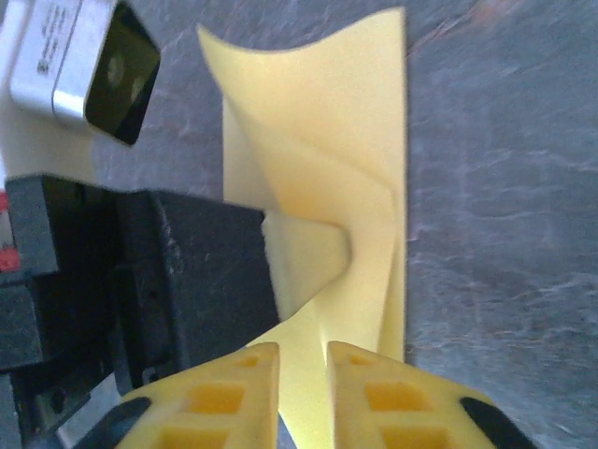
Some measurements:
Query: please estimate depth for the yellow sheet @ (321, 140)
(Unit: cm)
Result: 14.8
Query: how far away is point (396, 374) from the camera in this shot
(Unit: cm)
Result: 7.2
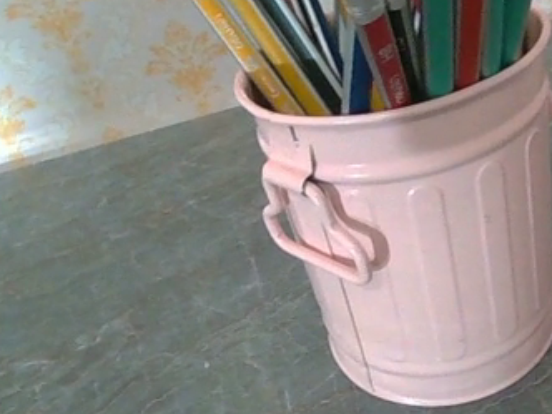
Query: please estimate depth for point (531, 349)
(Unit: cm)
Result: 21.5
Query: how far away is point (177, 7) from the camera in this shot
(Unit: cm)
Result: 46.8
